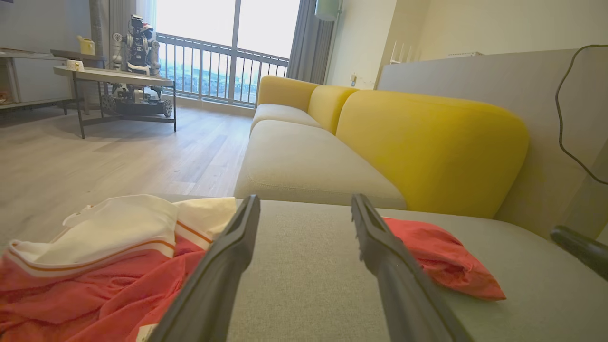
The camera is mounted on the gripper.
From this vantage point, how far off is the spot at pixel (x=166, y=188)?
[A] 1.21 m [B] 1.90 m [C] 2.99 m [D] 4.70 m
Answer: A
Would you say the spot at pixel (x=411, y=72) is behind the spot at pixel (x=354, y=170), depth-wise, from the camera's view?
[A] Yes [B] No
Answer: A
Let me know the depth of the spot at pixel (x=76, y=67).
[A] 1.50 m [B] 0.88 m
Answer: A
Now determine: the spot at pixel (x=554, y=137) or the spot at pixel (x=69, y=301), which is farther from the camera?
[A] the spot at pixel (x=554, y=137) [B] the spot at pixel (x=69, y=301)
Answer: A
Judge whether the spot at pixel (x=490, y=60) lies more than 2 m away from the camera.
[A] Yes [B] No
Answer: B
